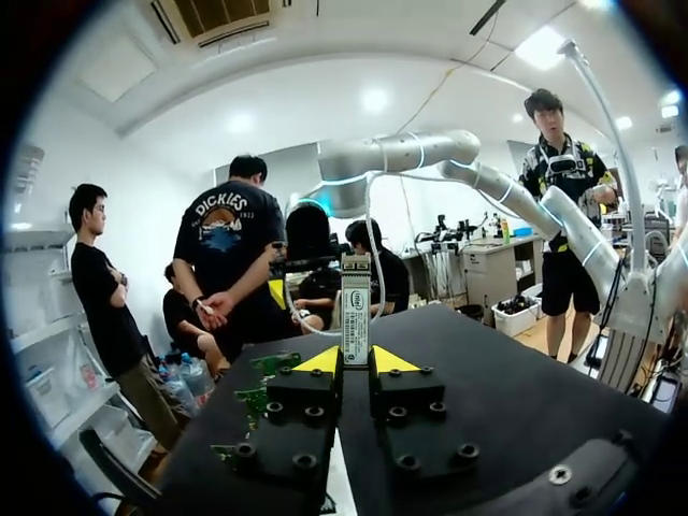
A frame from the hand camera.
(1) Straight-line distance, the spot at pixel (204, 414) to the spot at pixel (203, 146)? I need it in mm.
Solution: 2875mm
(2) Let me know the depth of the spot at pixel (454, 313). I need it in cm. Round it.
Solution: 61cm
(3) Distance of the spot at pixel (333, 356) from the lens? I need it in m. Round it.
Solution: 0.10m
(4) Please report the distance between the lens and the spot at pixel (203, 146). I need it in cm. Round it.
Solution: 202cm
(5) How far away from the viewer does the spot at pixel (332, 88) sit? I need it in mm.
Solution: 1693mm
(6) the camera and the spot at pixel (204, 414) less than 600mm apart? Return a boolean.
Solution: true
